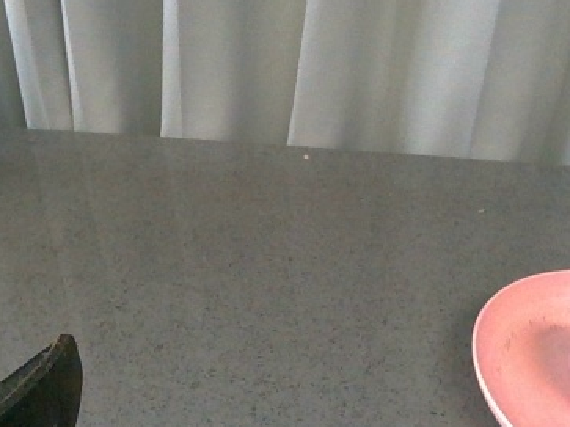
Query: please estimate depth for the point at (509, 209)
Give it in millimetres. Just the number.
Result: 631
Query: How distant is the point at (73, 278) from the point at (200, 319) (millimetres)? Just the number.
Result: 124
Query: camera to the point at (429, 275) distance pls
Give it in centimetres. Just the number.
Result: 53.2
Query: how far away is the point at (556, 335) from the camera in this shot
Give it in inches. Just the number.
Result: 18.3
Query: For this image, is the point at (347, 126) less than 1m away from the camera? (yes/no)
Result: Yes
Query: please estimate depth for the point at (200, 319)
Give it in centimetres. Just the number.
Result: 47.8
